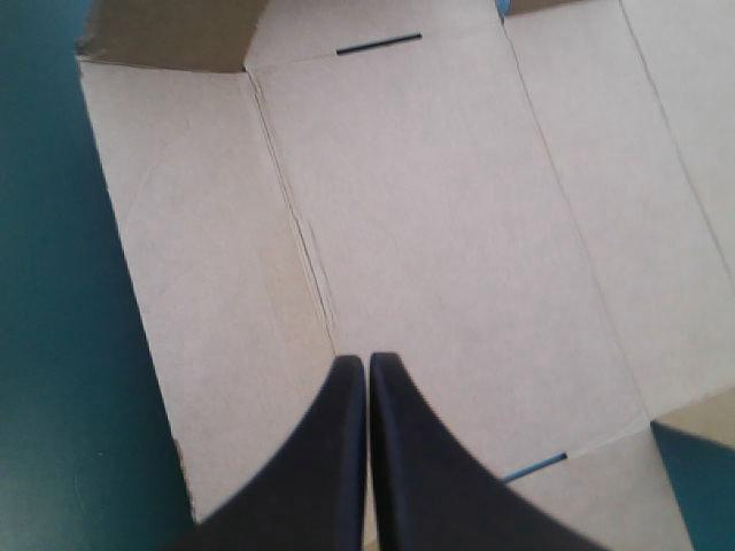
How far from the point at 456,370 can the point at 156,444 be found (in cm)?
17.1

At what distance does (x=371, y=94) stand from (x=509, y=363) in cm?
19.0

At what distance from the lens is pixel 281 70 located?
1.173 feet

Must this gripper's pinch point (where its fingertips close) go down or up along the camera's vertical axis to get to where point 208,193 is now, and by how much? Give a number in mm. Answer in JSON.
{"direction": "up", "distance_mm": 63}

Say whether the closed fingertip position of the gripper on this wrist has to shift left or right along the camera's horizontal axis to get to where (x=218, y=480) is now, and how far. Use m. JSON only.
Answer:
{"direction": "left", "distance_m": 0.077}

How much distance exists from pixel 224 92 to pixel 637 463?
338mm

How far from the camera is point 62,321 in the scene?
30.2cm

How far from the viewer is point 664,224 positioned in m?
0.39

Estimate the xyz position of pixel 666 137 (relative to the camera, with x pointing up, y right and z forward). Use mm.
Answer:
(77, 213, 402)

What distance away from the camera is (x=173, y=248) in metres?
0.32

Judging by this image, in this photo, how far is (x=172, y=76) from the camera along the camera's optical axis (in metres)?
0.34

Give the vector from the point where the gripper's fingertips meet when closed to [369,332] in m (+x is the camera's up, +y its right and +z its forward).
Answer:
(-0.019, 0.002, 0.214)

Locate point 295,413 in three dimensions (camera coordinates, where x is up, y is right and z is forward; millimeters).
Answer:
(-93, -37, 316)

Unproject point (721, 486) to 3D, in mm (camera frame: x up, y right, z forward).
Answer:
(-134, 200, 320)

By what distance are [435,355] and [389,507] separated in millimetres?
275

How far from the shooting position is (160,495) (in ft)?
0.96

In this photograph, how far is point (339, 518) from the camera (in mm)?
64

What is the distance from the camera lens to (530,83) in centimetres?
39.0

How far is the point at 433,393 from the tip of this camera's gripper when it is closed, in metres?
0.23

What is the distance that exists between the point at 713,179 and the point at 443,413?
25.6 centimetres

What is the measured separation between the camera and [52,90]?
1.076 feet

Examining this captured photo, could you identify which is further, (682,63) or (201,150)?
(682,63)

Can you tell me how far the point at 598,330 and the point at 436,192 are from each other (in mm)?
135

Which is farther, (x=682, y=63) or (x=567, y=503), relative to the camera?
(x=682, y=63)
